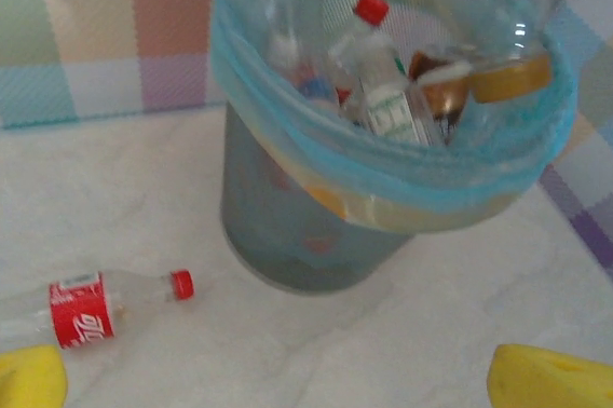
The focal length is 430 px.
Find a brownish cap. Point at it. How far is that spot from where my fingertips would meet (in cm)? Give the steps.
Where the fingertips would meet: at (276, 368), depth ≈ 9.3 cm
Brownish cap: at (511, 81), depth ≈ 22.7 cm
Forward = object depth - fingertip depth = 22.7 - 9.3 = 13.4 cm
Right of the fingertips ≈ 12.8 cm
Down from the fingertips ≈ -10.3 cm
Total distance = √(forward² + right² + down²) = √(13.4² + 12.8² + (-10.3)²) = 21.2 cm
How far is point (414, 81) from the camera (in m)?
0.377
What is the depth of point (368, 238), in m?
0.344
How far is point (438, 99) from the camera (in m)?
0.370
